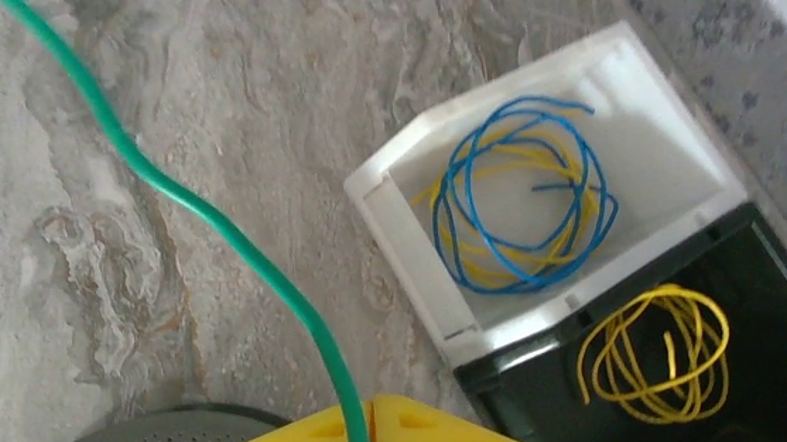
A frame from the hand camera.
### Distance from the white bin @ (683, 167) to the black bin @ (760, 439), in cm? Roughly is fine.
roughly 15 centimetres

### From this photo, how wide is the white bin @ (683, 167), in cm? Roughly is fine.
roughly 12 centimetres

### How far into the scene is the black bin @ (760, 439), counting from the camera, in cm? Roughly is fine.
roughly 29 centimetres

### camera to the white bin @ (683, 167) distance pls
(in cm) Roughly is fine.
roughly 31 centimetres

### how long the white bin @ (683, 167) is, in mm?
roughly 187 millimetres

